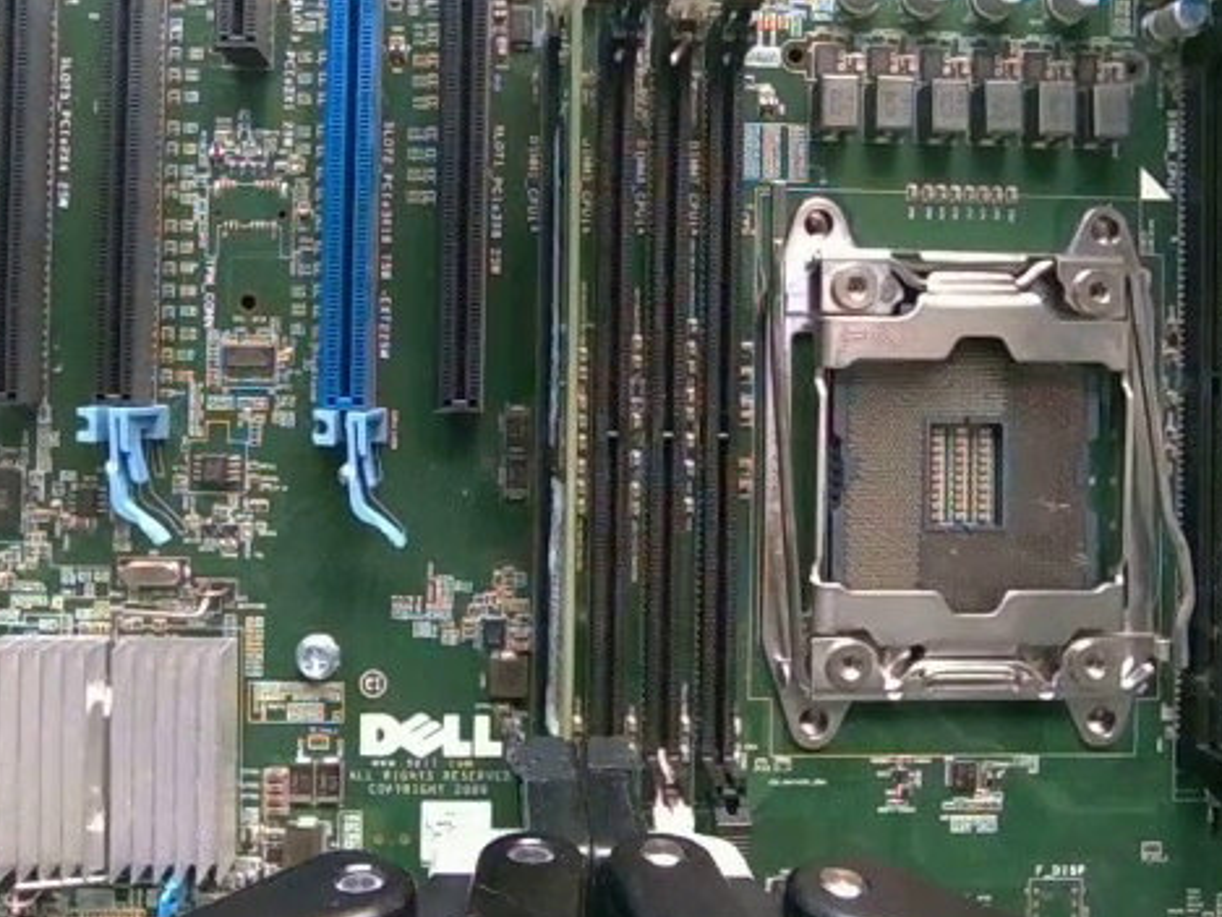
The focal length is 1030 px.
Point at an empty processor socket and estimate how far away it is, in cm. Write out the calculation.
Position in the image: (964, 455)
Edges: (957, 255), (961, 700)
Apparent size = √((961 − 957)² + (700 − 255)²) = 445 px
Real size ≈ 8.3 cm
Depth = focal length × real size ÷ apparent size = 1030 × 8.3 ÷ 445 = 19.2 cm
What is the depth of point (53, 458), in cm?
19.1
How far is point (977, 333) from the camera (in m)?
0.189
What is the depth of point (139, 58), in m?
0.187
